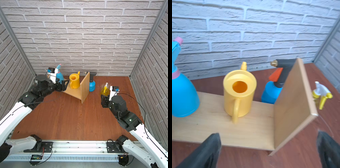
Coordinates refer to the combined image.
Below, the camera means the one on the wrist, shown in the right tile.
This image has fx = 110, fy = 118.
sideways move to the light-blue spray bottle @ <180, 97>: Left: 23.0 centimetres
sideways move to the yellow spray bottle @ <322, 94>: Right: 19.3 centimetres
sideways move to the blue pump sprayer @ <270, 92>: Right: 0.5 centimetres
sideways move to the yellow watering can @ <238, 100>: Left: 8.1 centimetres
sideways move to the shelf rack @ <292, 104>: Right: 5.6 centimetres
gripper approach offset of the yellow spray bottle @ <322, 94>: 27.6 centimetres
